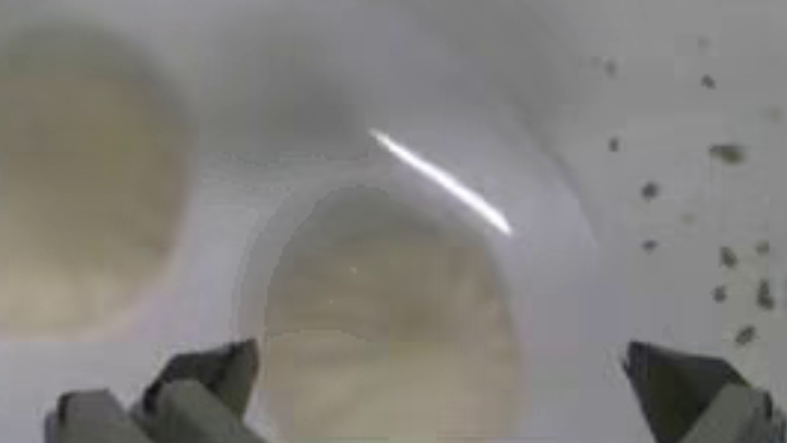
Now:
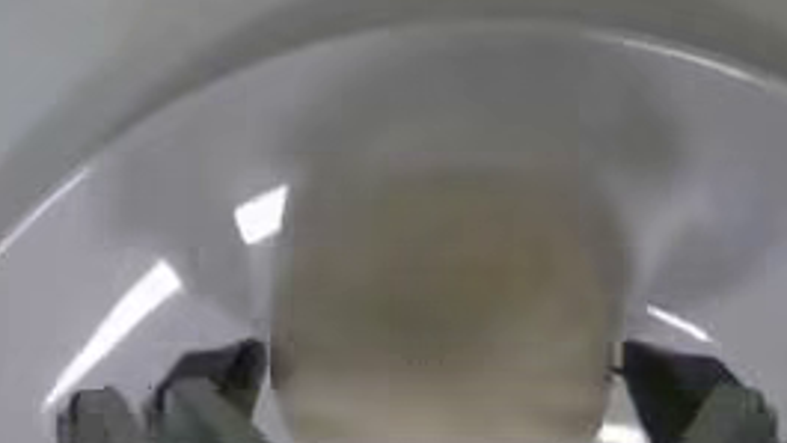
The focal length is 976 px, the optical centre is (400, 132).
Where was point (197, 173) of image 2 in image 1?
out of view
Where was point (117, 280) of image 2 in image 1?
out of view
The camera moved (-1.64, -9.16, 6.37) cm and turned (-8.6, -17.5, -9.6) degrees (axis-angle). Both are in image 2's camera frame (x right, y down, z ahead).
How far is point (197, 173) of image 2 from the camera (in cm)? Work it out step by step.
In image 1: out of view, so can't triangulate
Estimated depth ≈ 22.7 cm
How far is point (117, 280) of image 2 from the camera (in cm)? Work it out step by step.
In image 1: out of view, so can't triangulate
Estimated depth ≈ 22.9 cm
